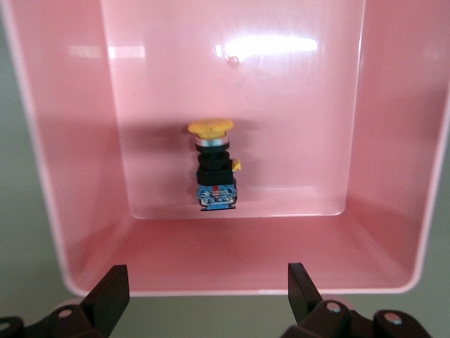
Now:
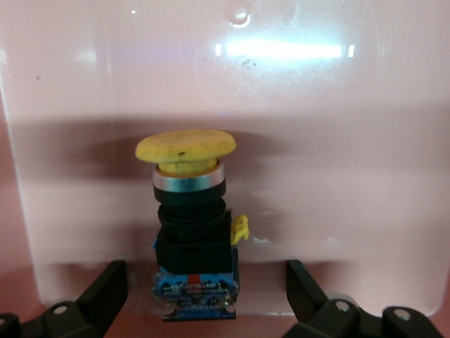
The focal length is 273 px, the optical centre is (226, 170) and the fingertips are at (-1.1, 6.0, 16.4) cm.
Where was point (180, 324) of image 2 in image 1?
[209, 212]
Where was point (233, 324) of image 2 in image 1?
[234, 214]
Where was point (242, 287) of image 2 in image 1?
[239, 197]
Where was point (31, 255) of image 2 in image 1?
[126, 188]
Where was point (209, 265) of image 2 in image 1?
[222, 181]
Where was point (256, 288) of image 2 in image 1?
[246, 198]
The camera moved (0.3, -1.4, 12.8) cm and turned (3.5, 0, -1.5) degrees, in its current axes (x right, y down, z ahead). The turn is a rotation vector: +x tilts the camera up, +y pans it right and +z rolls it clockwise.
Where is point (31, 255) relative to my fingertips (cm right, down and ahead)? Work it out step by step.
Same point in image 1: (126, 188)
Lens distortion: small
With the camera's turn undone = (126, 188) rotated by (-3.5, 0, 1.5) degrees = (125, 202)
Disparity in x = 125 - 31 = 94 px
Pixels from centre = 125 - 226 = -101 px
Depth = (focal length · move right - pixels from centre · move ahead) / disparity = (273 · 0.3 - (-101) · 12.8) / 94 = (81.9 - (-1292.8)) / 94 = 1374.7 / 94 = 14.6 cm
Right of the camera ≈ -10.6 cm
Down from the camera ≈ 4.6 cm
From the fingertips = (right, down, depth) - fingertips = (-10.6, 4.6, 14.6) - (-1.1, 6.0, 16.4) = (-9.5, -1.4, -1.8) cm
Between the fingers? no
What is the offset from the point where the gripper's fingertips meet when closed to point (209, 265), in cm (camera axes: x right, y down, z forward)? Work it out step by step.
Same point in image 1: (222, 181)
Lens distortion: small
With the camera's turn undone = (222, 181) rotated by (-3.5, 0, 1.5) degrees = (221, 198)
Disparity in y = 198 - 265 = -67 px
Pixels from centre = 198 - 170 = 28 px
Depth = (focal length · move down - pixels from centre · move ahead) / disparity = (273 · (-1.4) - 28 · 12.8) / (-67) = (-382.2 - 358.4) / (-67) = -740.6 / (-67) = 11.1 cm
Right of the camera = (x - centre x) · depth / focal length = (209 - 226) · 11.1 / 273 = -0.7 cm
Down from the camera = (y - centre y) · depth / focal length = (265 - 170) · 11.1 / 273 = 3.9 cm
From the fingertips = (right, down, depth) - fingertips = (-0.7, 3.9, 11.1) - (-1.1, 6.0, 16.4) = (0.4, -2.1, -5.3) cm
Between the fingers? no
